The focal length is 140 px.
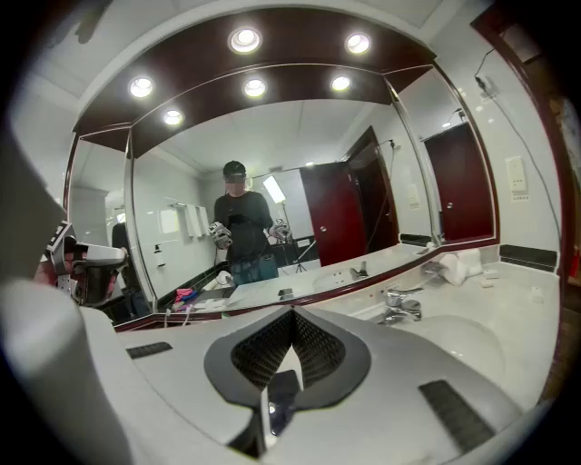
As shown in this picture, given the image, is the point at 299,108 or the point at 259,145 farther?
the point at 259,145

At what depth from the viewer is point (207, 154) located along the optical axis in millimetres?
1271

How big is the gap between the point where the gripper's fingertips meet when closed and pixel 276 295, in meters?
0.748

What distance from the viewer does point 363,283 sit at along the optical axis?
45.5cm

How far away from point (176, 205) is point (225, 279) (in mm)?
942

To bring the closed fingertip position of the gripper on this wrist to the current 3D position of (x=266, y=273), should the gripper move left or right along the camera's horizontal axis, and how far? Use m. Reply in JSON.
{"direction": "left", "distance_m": 0.216}

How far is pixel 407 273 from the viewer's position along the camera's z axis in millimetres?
452

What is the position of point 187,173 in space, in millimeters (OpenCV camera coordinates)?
(-1287, -764, 1353)

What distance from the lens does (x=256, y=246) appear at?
1108 mm

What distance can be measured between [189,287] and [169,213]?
0.723m

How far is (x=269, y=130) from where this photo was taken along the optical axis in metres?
1.168

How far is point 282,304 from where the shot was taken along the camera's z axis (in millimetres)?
446

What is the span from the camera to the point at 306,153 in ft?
5.772

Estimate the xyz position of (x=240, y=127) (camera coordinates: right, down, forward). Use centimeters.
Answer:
(-48.4, -99.8, 103.1)

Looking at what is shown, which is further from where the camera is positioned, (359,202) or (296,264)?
(296,264)

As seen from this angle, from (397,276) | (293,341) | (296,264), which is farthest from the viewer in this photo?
(296,264)

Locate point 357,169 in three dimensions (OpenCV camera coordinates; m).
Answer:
(0.852, -0.865, 1.598)

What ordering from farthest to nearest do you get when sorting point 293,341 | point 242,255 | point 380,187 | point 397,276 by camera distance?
point 380,187 → point 242,255 → point 397,276 → point 293,341

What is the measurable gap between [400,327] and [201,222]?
186.1cm

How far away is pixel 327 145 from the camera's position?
5.322 feet

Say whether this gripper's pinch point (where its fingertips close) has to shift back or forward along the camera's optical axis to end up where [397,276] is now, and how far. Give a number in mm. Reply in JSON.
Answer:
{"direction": "forward", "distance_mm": 347}

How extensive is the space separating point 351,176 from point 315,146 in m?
0.654

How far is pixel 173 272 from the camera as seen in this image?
0.945 meters

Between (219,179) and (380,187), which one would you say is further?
(219,179)

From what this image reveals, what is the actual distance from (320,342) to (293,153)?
6.655 feet

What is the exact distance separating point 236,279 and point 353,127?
6.515 ft

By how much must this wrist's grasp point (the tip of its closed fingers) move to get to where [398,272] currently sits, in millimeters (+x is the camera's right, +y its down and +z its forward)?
(428, 94, 350)
